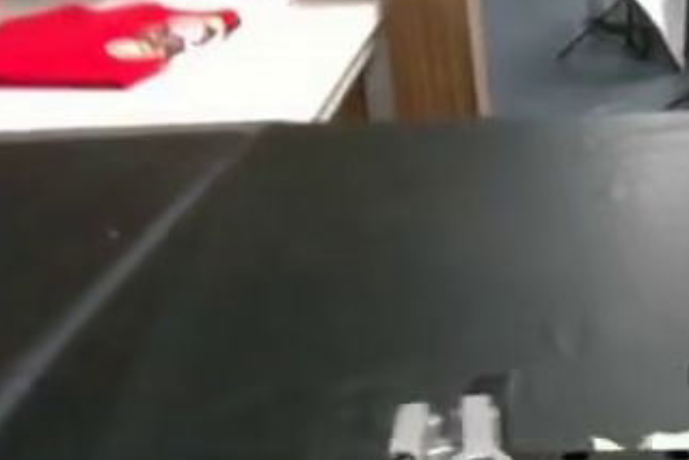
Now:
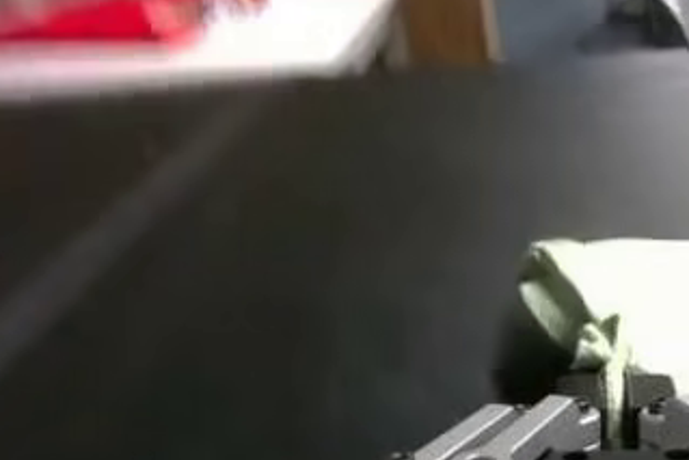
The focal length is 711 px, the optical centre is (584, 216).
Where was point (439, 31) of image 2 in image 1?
[423, 56]
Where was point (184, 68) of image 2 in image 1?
[147, 114]
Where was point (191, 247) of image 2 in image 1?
[147, 373]
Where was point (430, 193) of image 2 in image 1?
[425, 301]
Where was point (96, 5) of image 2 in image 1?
[51, 34]
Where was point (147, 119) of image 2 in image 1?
[103, 186]
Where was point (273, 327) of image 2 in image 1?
out of view
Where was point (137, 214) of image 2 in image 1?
[85, 323]
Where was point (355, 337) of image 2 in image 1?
out of view
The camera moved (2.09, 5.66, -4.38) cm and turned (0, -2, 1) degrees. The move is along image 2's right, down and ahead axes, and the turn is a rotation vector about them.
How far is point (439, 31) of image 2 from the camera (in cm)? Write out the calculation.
In image 1: (423, 56)
Lens distortion: small
Without the rotation = (423, 56) rotated by (0, 2, -1) degrees = (446, 60)
Parallax in y = 60 - 31 = 29 px
Pixels from centre = 60 - 216 = -156 px
Depth = (focal length * move down - pixels from centre * move ahead) / parallax = (711 * 5.66 - (-156) * (-4.38)) / 29 = (4024.26 - 683.28) / 29 = 3340.98 / 29 = 115.2 cm
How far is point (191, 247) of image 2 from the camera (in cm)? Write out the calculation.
In image 1: (147, 373)
Lens distortion: small
Without the rotation = (147, 373) rotated by (0, 2, -1) degrees = (183, 377)
Parallax in y = 377 - 247 = 130 px
Pixels from centre = 377 - 216 = 161 px
Depth = (focal length * move down - pixels from centre * move ahead) / parallax = (711 * 5.66 - 161 * (-4.38)) / 130 = (4024.26 - (-705.18)) / 130 = 4729.44 / 130 = 36.4 cm
